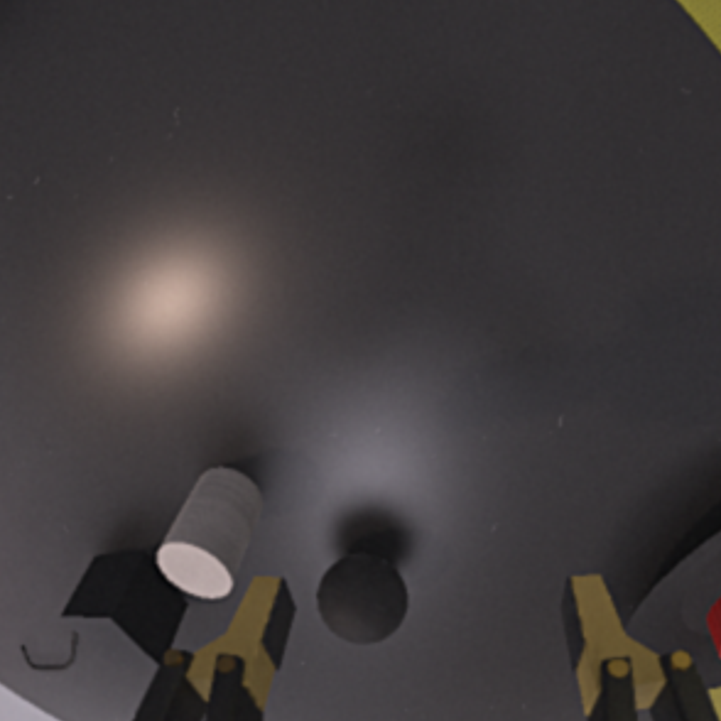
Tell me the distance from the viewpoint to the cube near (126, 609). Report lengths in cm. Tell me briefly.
The depth of the cube near (126, 609) is 19.8 cm.
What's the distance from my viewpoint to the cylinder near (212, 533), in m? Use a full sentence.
The z-distance from the camera to the cylinder near (212, 533) is 0.161 m.
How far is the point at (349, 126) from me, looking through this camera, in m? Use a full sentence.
The camera sees the point at (349, 126) at a depth of 0.131 m.
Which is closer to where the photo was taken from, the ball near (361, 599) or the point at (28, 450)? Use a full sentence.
Between the ball near (361, 599) and the point at (28, 450), the lens is nearest to the ball near (361, 599).
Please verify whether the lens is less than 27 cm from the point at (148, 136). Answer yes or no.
Yes.
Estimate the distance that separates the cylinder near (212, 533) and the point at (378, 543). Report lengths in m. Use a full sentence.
Measured in 3D, the distance from the cylinder near (212, 533) to the point at (378, 543) is 0.075 m.
